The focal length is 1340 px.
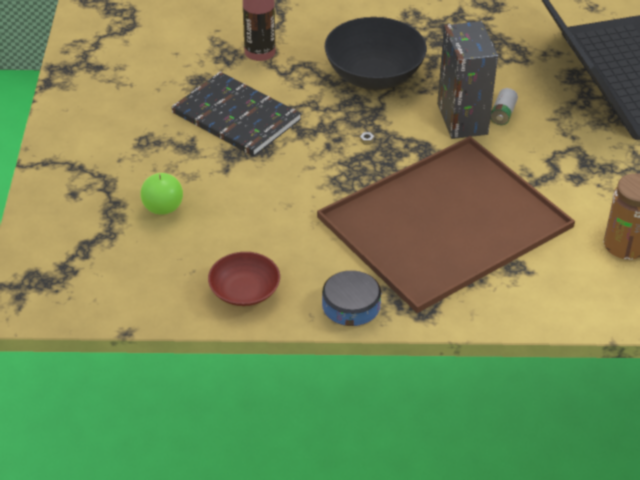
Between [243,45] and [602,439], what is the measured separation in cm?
115.0

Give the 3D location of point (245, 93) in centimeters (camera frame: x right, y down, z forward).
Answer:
(-12.7, -24.9, 227.2)

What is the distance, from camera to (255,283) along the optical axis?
6.451 feet

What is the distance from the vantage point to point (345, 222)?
2.062 m

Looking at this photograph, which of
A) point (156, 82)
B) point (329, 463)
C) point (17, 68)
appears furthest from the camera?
point (17, 68)

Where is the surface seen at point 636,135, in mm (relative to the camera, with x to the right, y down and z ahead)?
(521, -172, 2200)

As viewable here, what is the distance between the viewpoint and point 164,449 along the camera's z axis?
2801mm

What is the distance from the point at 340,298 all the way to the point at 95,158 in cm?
52.2

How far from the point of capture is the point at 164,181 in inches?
80.39

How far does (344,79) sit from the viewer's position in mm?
2279

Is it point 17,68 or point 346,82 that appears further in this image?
point 17,68

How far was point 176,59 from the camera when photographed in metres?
2.361

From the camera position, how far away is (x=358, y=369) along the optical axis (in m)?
2.961

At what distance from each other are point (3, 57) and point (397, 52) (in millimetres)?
1687

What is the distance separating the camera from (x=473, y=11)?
247.2cm

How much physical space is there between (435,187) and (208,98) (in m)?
0.427

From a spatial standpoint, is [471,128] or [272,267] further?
[471,128]
